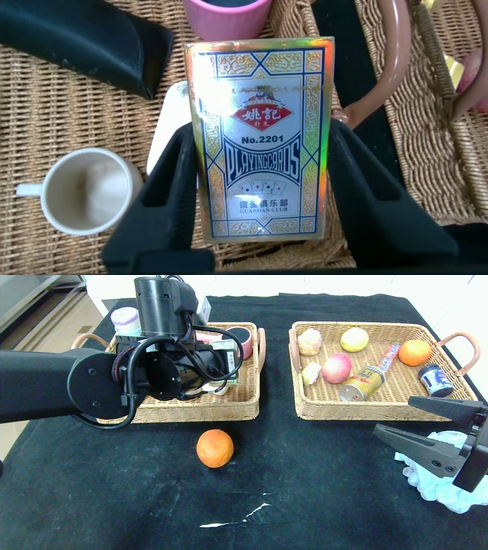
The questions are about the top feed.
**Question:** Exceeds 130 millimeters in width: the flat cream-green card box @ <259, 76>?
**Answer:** no

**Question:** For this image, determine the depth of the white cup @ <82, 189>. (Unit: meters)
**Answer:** That's 0.19 meters.

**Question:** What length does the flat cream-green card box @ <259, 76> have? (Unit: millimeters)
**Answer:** close to 94 millimeters

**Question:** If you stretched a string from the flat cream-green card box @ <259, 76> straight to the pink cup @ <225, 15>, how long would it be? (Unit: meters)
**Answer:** approx 0.12 meters

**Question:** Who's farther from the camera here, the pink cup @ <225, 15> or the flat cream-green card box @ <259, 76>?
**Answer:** That would be the pink cup.

